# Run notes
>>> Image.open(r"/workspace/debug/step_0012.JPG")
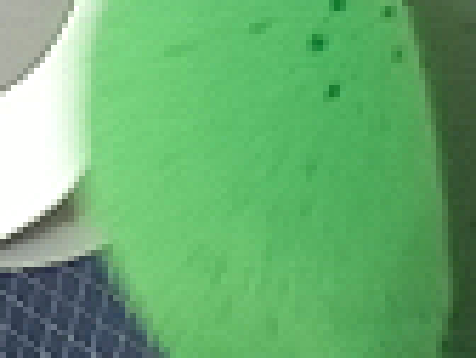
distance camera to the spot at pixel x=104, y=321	81 cm
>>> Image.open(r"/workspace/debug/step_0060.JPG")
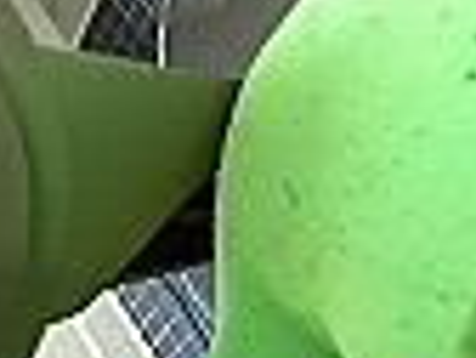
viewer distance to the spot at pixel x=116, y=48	116 cm
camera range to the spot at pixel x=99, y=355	114 cm
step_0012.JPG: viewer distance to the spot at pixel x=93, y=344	83 cm
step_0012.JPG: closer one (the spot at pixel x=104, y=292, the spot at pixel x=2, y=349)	The spot at pixel x=104, y=292
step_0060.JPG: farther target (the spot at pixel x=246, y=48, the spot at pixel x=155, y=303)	The spot at pixel x=155, y=303
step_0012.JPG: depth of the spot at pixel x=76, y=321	85 cm
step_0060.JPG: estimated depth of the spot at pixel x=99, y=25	120 cm
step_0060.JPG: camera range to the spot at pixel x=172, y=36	61 cm
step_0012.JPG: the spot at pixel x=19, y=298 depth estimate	92 cm
